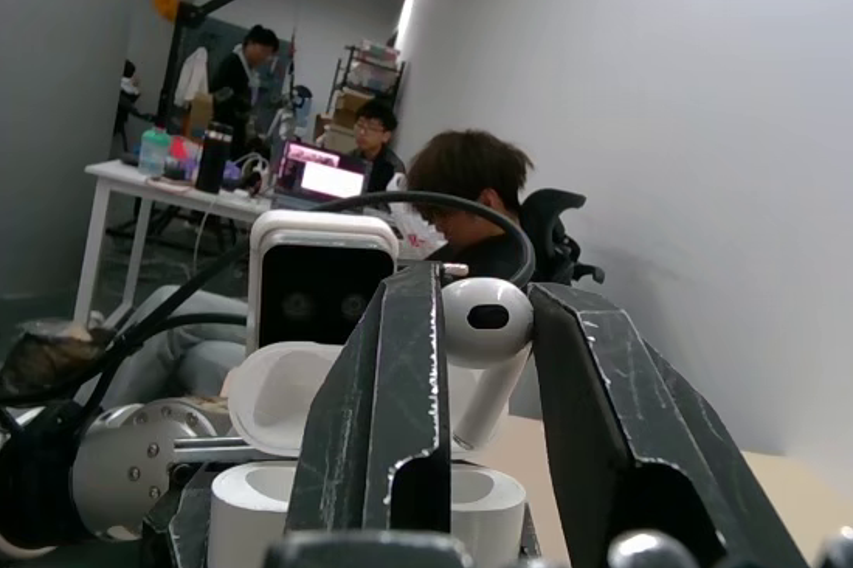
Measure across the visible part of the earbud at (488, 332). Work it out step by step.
Physical span ≈ 1.4 cm
Opposite edges: (485, 279), (491, 365)
Span in the image = √((491 − 485)² + (365 − 279)²) = 86 px
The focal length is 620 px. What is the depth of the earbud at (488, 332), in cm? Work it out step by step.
Distance from the camera = focal length × physical span / span in the image = 620 × 1.4 / 86 = 10.1 cm
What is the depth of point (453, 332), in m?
0.101
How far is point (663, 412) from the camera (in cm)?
6.5
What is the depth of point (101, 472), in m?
0.262
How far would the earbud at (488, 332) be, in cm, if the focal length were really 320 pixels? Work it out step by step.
Distance from the camera = focal length × physical span / span in the image = 320 × 1.4 / 86 = 5.2 cm
